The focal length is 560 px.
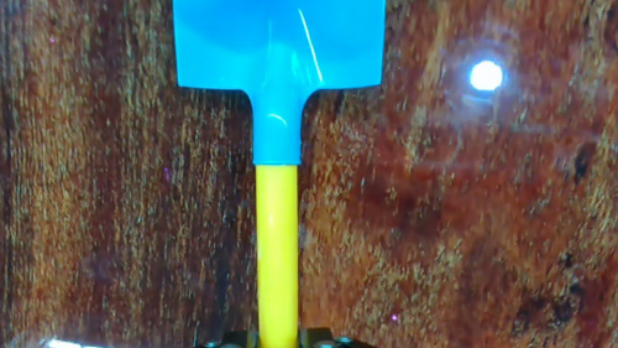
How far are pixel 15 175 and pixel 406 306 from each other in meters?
0.232

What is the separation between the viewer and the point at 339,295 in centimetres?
32.5

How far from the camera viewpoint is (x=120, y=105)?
0.290 m

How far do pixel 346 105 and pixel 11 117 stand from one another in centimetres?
17.6

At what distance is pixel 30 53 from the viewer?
0.281m

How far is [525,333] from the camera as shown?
33.5 cm

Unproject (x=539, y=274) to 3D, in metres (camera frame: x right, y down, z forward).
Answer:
(0.132, 0.057, 0.325)

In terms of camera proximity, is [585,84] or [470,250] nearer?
[585,84]

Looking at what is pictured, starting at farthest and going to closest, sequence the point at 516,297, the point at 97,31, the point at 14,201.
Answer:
the point at 516,297 > the point at 14,201 > the point at 97,31

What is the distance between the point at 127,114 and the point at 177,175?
1.61 inches

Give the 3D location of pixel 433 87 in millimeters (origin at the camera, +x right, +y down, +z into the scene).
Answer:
(64, -44, 293)

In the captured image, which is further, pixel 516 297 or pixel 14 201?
pixel 516 297

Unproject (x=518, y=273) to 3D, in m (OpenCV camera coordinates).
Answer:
(0.120, 0.057, 0.324)

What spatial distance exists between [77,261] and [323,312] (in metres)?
0.145

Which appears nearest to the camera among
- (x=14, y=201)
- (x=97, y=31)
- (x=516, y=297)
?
(x=97, y=31)

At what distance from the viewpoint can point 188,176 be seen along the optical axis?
302 millimetres

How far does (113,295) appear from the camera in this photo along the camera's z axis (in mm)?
320

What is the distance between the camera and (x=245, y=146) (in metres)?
0.298

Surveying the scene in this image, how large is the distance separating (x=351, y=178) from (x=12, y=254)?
0.197 meters

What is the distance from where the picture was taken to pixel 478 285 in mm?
326

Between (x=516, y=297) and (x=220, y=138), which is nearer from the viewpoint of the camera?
(x=220, y=138)

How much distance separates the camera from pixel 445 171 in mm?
306

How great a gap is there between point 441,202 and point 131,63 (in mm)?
181
